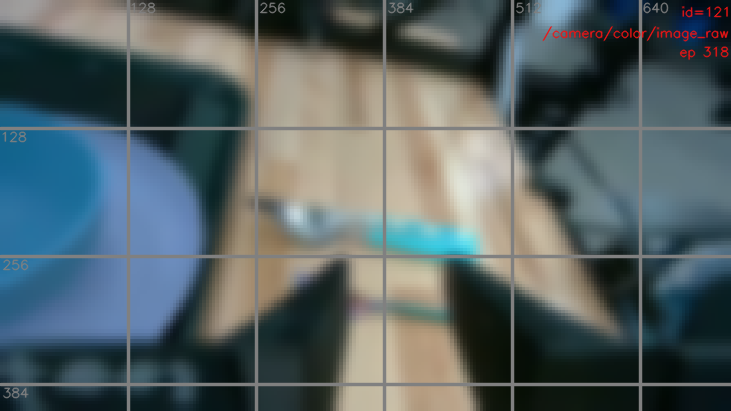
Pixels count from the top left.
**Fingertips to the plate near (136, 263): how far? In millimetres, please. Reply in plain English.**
The distance separating the plate near (136, 263) from the fingertips is 234 mm.

